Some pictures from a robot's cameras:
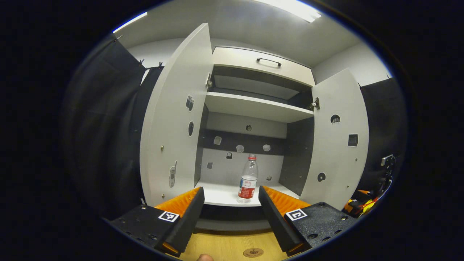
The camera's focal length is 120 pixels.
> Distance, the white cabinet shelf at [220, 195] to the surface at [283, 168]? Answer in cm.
approx 42.2cm
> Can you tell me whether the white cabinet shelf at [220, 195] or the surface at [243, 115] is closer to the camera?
That's the white cabinet shelf at [220, 195].
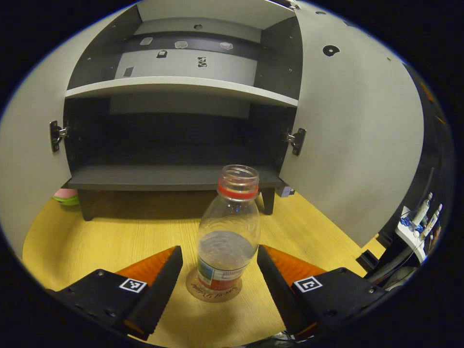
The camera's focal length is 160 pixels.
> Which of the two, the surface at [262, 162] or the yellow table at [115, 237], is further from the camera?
The surface at [262, 162] lies farther out.
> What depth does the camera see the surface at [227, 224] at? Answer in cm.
Roughly 10.5cm.
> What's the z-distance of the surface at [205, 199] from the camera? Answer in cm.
The camera is 39.4cm from the surface at [205, 199].
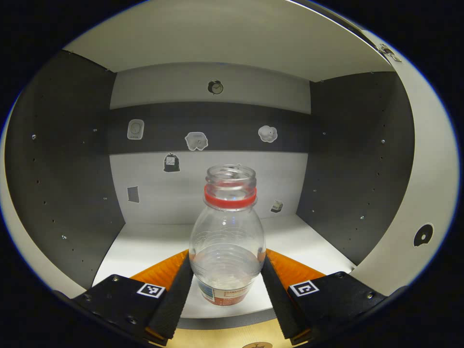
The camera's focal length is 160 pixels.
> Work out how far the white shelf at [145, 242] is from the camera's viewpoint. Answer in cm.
Somewhere near 26.2cm.
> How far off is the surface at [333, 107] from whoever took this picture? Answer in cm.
The surface at [333, 107] sits about 26.3cm away.
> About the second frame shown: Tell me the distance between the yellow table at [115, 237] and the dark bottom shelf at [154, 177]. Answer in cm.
That's roughly 17.0cm.
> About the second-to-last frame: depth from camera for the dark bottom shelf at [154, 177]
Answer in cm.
Somewhere near 25.4cm.
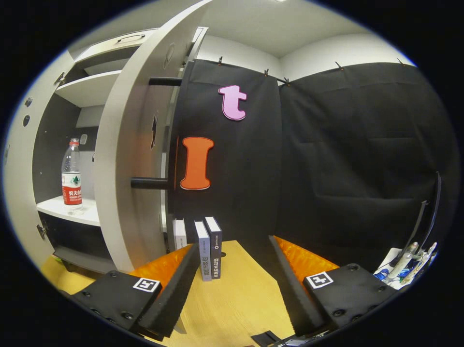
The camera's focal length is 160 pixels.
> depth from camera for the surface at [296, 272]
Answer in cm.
Roughly 7.6cm from the viewpoint.
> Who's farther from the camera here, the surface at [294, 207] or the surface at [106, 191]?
My answer is the surface at [294, 207].
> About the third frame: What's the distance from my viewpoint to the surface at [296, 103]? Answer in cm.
Around 32.5cm.
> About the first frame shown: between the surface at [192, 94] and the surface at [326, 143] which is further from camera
The surface at [326, 143] is further away.
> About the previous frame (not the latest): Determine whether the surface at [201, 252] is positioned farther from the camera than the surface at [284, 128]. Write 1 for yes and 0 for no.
0
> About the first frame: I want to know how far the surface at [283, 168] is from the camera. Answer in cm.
About 63.1cm.
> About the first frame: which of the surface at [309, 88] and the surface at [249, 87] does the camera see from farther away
the surface at [249, 87]
